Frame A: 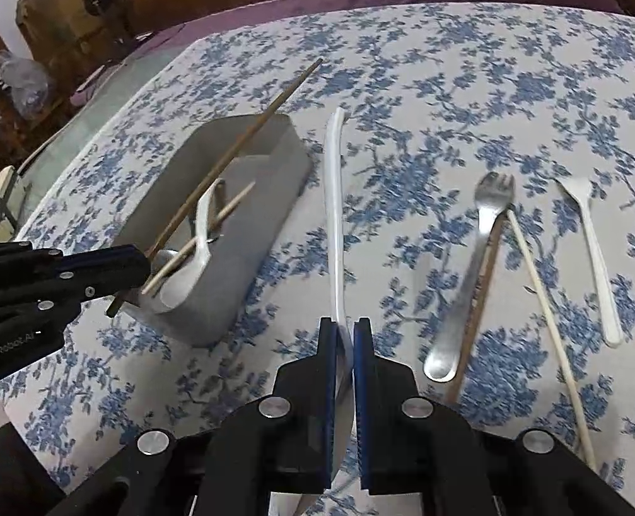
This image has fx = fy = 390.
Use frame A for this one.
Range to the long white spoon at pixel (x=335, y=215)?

0.144 m.

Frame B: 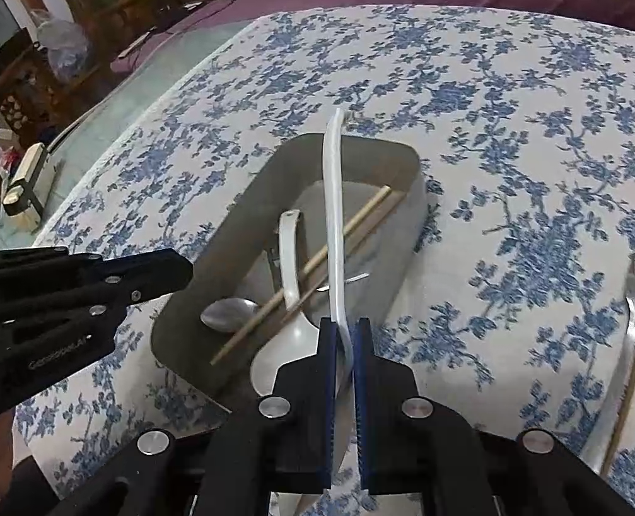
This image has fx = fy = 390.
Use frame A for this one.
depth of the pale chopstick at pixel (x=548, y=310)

0.211 m.

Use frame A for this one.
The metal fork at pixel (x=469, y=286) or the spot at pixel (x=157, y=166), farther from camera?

The spot at pixel (x=157, y=166).

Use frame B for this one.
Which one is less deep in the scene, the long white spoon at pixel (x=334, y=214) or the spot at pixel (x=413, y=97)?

The long white spoon at pixel (x=334, y=214).

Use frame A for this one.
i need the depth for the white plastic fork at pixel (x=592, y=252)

0.215 m.

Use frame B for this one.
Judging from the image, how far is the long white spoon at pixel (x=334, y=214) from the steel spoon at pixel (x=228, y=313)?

0.166 m.

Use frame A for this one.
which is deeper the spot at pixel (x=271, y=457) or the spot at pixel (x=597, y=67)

The spot at pixel (x=597, y=67).

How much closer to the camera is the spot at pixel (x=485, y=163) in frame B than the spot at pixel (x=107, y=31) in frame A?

1.178 m.

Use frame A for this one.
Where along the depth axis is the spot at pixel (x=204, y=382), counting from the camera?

0.265 m.

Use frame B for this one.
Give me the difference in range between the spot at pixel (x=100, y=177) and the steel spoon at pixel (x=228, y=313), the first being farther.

0.228 m.

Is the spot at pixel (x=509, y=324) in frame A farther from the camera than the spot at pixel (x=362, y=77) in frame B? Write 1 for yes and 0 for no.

0

